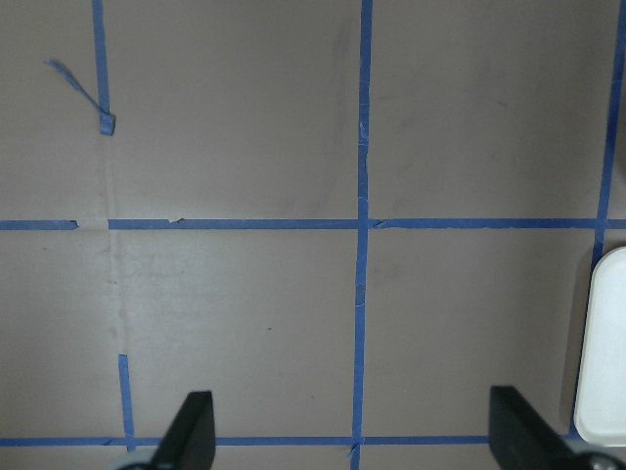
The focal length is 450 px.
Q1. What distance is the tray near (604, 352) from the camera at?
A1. Approx. 47.8 cm.

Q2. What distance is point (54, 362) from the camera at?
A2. Approx. 47.4 cm.

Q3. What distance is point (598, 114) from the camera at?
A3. Approx. 43.2 cm.

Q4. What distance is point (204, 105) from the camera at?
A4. Approx. 42.6 cm.

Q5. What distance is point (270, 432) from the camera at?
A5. Approx. 49.3 cm.

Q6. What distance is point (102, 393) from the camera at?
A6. Approx. 48.1 cm.

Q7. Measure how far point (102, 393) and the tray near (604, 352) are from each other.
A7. Approx. 53.3 cm.

